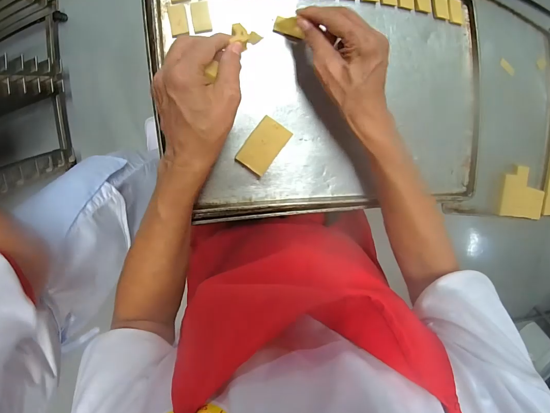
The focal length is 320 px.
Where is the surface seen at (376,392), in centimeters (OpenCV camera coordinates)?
(7.5, 12.6, 18.8)

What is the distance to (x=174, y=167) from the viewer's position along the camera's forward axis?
294 millimetres

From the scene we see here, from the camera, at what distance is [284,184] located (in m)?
0.404

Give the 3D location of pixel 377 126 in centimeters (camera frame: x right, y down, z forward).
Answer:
(10.6, -8.3, 31.1)

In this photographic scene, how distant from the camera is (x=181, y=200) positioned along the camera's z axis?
0.303 metres

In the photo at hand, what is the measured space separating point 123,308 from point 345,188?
0.320 meters

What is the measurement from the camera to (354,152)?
41.2 centimetres

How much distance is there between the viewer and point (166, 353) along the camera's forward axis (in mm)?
269

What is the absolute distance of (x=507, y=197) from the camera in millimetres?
535

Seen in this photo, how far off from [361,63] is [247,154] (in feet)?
0.583

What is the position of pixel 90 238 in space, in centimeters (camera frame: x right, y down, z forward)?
(-29.2, 4.6, 44.3)

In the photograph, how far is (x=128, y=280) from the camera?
328 millimetres

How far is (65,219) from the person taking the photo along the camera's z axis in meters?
0.418

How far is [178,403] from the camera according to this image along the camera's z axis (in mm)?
195
